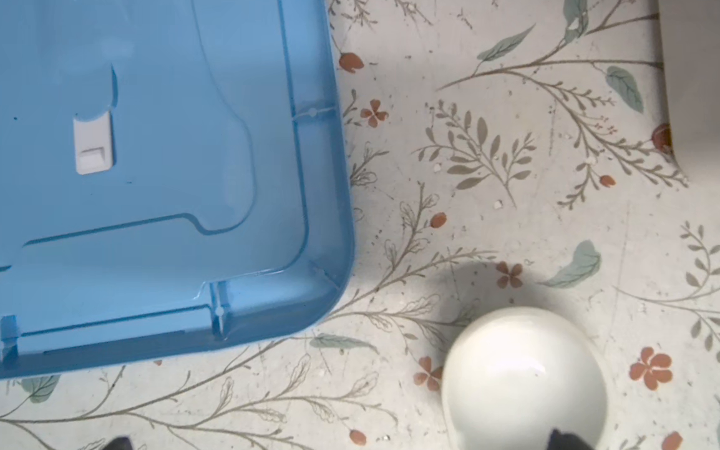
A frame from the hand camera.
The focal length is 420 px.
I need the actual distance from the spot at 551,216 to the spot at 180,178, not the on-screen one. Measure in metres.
approx. 0.173 metres

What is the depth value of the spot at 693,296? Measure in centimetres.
approx. 18.7 centimetres

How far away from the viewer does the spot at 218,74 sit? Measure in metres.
approx. 0.199 metres

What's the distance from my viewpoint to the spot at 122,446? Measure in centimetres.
approx. 8.8 centimetres

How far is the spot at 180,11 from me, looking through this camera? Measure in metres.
approx. 0.202 metres

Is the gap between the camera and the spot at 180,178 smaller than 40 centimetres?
yes

